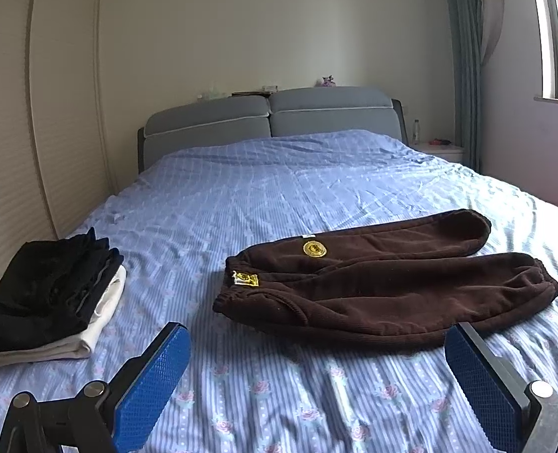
* **the spot at pixel (x=59, y=200) or the spot at pixel (x=178, y=246) in front:** spot at pixel (x=178, y=246)
* **the spot at pixel (x=461, y=317) vs the spot at pixel (x=378, y=81) nearer camera:** spot at pixel (x=461, y=317)
* **the spot at pixel (x=322, y=418) camera distance (mm):** 290
